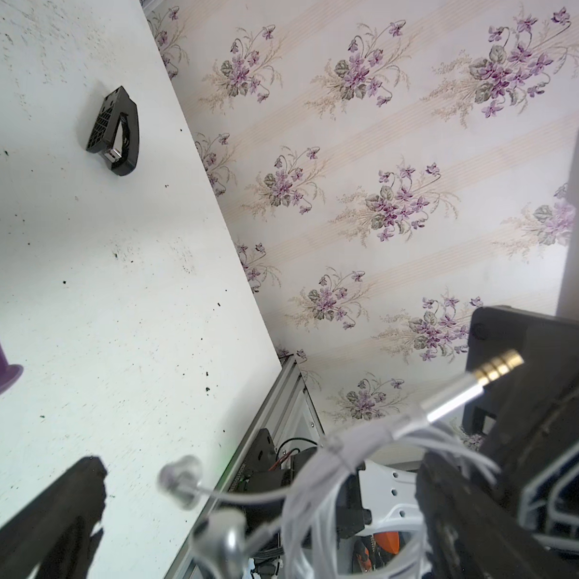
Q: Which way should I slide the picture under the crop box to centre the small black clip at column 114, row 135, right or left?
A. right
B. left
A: A
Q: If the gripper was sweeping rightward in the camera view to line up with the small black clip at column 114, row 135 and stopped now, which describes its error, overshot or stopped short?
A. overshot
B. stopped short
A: A
